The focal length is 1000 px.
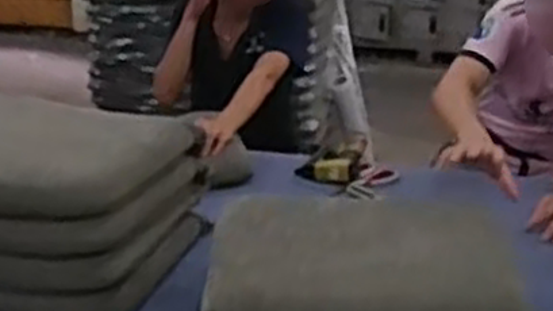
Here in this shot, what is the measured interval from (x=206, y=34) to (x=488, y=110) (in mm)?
808

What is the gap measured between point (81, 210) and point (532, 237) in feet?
2.857

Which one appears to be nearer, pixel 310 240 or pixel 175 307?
pixel 310 240

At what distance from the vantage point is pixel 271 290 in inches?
52.46

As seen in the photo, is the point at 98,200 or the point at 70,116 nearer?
the point at 98,200

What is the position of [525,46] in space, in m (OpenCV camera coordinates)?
(0.532, -0.233, 2.134)

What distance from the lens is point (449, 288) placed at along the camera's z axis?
134.2 cm

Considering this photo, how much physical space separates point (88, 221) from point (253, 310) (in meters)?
0.415

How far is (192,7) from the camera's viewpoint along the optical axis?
2592mm

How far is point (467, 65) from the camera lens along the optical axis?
2011 millimetres

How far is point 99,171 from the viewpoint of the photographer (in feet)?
5.265

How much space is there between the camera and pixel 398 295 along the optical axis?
4.374ft

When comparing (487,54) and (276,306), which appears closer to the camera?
(276,306)

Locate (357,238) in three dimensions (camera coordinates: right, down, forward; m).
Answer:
(0.120, 0.123, 1.471)

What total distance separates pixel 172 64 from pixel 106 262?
3.771ft

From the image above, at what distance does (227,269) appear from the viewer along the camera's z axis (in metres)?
1.360

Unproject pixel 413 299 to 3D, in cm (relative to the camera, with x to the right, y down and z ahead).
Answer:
(18.3, 19.3, 133.1)

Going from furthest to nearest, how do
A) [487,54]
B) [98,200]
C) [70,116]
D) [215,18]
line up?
1. [215,18]
2. [487,54]
3. [70,116]
4. [98,200]

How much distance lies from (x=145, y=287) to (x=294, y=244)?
0.336 meters

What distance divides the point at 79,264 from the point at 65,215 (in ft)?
0.267

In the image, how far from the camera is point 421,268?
1.385m

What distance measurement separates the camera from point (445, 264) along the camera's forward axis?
1.387 meters

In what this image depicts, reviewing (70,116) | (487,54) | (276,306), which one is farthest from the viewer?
(487,54)
